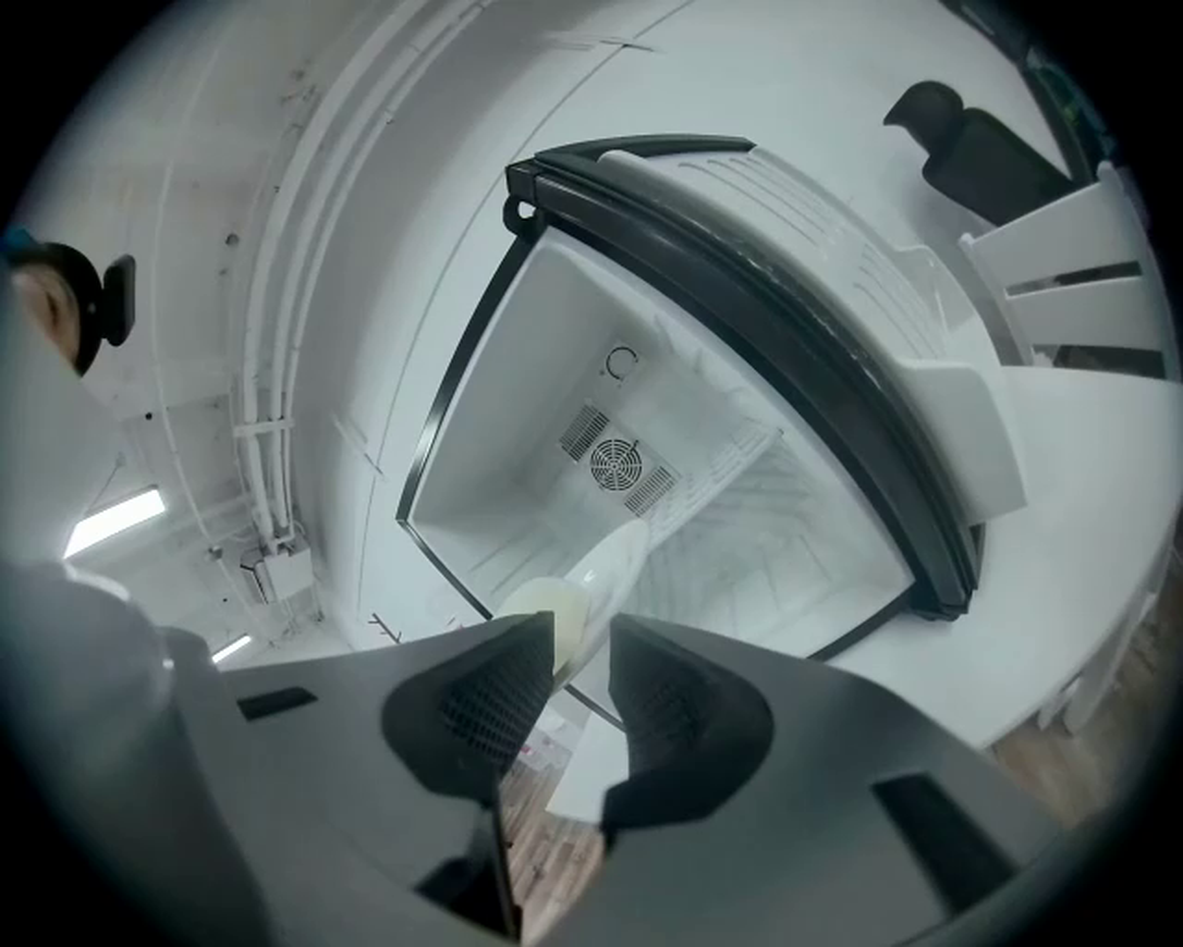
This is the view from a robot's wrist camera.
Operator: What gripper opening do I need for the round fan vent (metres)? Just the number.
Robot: 0.08
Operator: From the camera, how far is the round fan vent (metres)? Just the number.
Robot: 0.42
